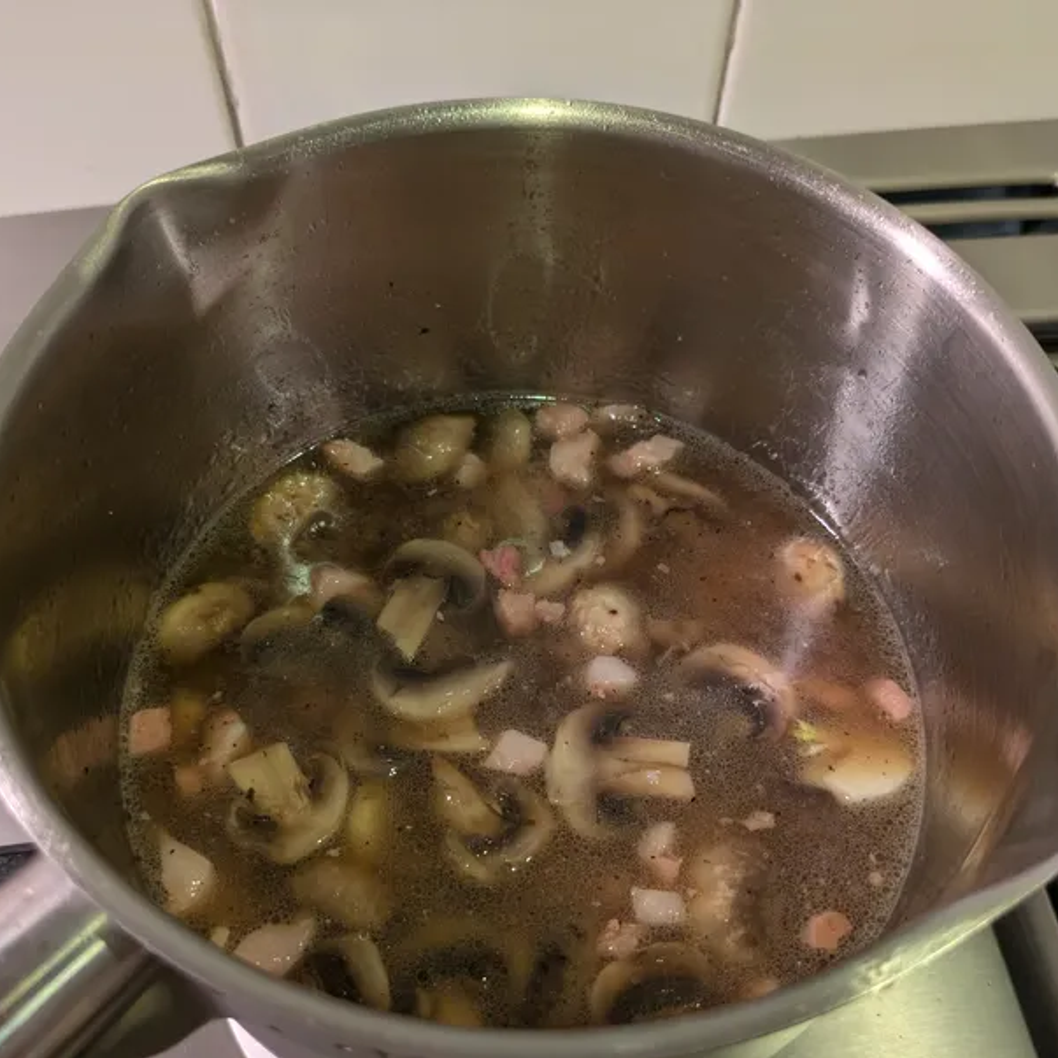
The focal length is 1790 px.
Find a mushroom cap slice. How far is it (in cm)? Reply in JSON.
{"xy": [437, 690], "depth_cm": 37.6}
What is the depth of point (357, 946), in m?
0.340
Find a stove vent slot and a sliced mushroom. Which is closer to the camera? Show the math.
Stove vent slot: pixel (986, 207), depth ≈ 42.9 cm
Sliced mushroom: pixel (607, 769), depth ≈ 36.7 cm
Comparison: 36.7 < 42.9
Closer to the camera: sliced mushroom
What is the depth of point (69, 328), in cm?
31.6
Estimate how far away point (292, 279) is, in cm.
37.1
